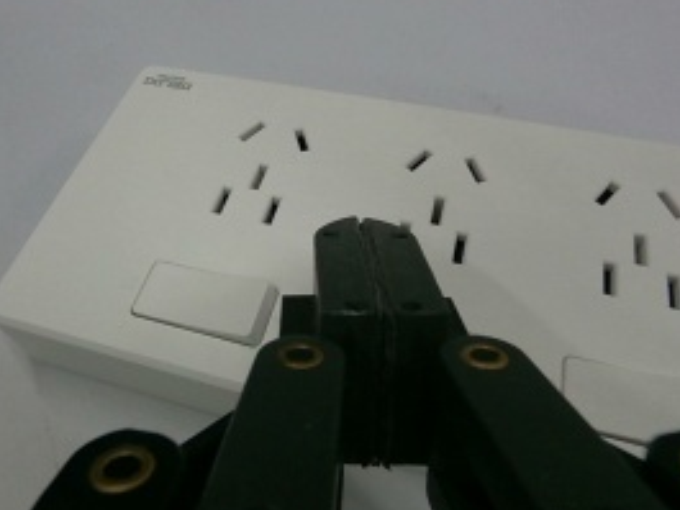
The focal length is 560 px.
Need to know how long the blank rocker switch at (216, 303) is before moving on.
Estimated 2.9 cm.

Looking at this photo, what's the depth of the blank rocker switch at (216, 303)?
The camera is 11.9 cm from the blank rocker switch at (216, 303).

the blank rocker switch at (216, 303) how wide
Something like 1.3 cm.

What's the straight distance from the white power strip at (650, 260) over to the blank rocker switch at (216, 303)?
Around 9.3 cm, point to point.

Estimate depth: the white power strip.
It's 11.8 cm away.

